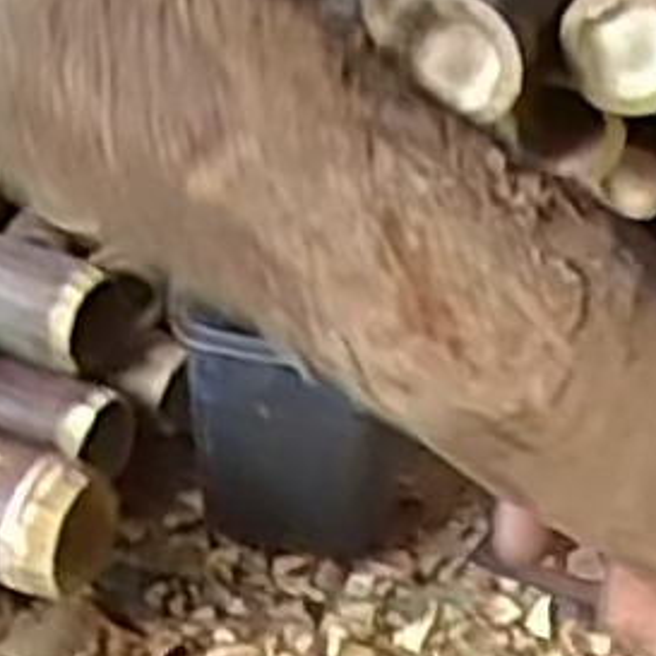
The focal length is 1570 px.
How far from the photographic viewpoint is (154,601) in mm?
747

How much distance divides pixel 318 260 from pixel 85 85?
0.184 ft

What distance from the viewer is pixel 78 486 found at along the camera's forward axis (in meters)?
0.679

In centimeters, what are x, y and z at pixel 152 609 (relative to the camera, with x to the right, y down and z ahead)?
(-8.1, 13.1, 74.4)

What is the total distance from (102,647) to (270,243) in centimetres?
45.2

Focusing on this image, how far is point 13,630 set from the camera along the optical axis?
2.379ft

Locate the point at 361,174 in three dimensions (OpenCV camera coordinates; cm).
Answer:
(0.7, -3.0, 30.4)

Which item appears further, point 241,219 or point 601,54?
point 601,54

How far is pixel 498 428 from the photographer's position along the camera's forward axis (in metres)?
0.308

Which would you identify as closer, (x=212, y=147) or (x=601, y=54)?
(x=212, y=147)

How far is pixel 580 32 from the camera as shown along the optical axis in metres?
0.815

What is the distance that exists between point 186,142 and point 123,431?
1.686 ft

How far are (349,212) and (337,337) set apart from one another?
2.6cm

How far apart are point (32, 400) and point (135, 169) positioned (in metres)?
0.519

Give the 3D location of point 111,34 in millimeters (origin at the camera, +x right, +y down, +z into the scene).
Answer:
(-41, -56, 310)

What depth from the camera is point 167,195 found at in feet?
1.025

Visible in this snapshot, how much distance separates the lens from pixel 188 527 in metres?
0.812

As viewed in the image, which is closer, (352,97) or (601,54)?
(352,97)

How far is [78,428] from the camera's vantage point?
796mm

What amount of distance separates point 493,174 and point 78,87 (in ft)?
0.269

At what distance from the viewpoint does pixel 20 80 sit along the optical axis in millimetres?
314
